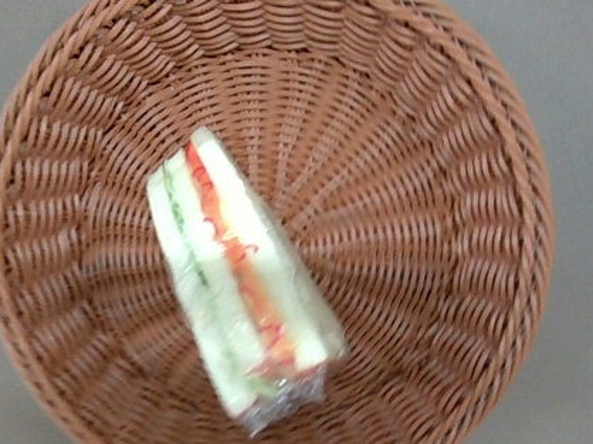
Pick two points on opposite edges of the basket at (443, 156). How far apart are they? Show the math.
Actual size ≈ 29.0 cm
Opposite edges: (16, 366), (514, 88)
Apparent size = √((514 - 16)² + (366 - 88)²) = 570 px
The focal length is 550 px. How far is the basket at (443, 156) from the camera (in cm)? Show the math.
Distance = focal length · actual size / apparent size = 550 · 29.0 / 570 = 28.0 cm
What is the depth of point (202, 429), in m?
0.337
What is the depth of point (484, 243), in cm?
29.6
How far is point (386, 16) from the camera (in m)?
0.256
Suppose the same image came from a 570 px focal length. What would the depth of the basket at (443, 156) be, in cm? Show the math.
Distance = focal length · actual size / apparent size = 570 · 29.0 / 570 = 29.0 cm
